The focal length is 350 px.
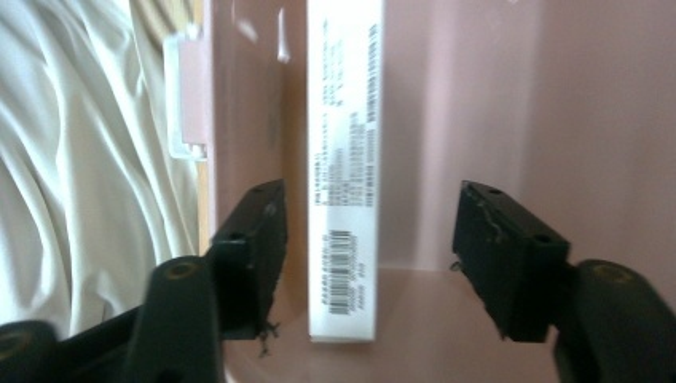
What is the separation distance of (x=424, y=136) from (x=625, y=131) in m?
0.120

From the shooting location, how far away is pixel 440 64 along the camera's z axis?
21.3cm

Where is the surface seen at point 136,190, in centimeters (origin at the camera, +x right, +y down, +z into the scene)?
(-14.2, 0.0, 24.3)

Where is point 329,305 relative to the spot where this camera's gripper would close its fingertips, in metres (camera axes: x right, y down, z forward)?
(-0.012, 0.037, 0.020)

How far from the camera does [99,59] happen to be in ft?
0.746

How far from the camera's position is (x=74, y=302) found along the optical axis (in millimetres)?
225

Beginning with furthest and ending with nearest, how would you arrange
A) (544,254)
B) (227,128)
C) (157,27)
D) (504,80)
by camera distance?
(157,27) > (504,80) > (227,128) > (544,254)

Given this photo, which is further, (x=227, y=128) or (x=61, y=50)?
(x=61, y=50)

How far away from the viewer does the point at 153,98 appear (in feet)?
0.777

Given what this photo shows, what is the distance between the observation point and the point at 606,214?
0.718ft

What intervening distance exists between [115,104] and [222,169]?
173 millimetres

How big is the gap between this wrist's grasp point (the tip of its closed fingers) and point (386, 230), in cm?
12.7

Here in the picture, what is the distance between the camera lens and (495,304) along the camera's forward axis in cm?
8.2

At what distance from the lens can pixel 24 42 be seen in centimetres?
21.3

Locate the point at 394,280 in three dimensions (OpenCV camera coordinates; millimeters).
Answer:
(38, 59, 231)

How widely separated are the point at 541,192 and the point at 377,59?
0.535ft

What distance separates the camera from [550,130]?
8.37 inches

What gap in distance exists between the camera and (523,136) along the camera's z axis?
0.215 metres

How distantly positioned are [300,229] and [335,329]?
96 millimetres

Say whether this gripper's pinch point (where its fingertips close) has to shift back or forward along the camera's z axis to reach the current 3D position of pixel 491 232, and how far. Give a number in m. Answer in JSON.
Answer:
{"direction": "back", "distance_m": 0.028}

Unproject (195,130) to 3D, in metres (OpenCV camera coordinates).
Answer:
(-0.044, -0.019, 0.107)

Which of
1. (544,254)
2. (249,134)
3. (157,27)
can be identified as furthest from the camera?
(157,27)

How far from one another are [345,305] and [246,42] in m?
0.106

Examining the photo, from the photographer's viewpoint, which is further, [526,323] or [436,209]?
[436,209]

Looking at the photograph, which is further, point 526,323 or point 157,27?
point 157,27

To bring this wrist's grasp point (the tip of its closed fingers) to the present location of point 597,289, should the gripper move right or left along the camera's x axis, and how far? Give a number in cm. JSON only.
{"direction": "right", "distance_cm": 3.8}
